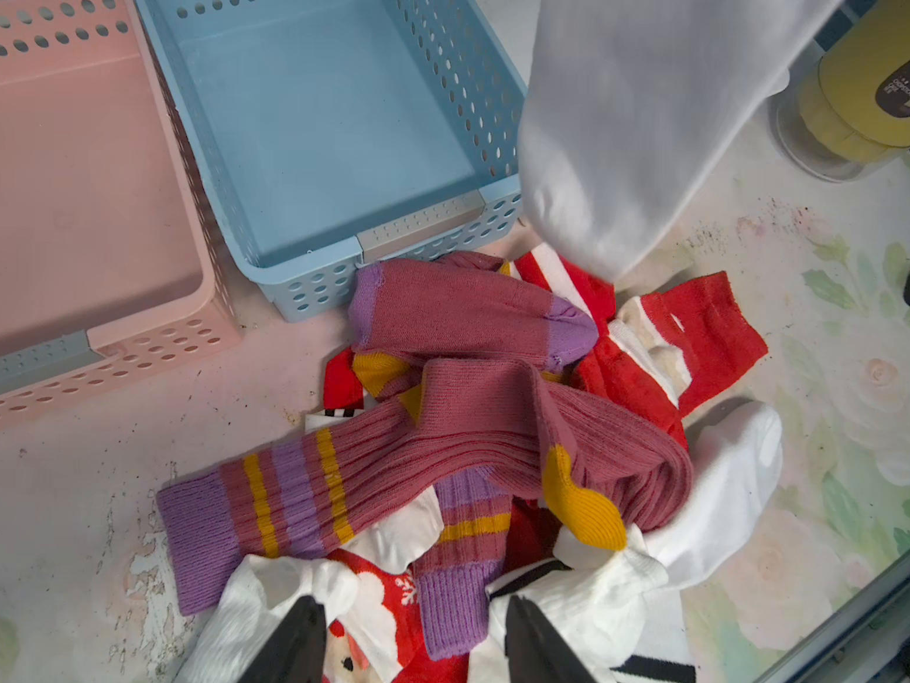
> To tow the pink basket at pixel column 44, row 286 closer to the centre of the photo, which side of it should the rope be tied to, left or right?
right
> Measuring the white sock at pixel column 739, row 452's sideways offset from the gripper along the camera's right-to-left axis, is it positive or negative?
negative
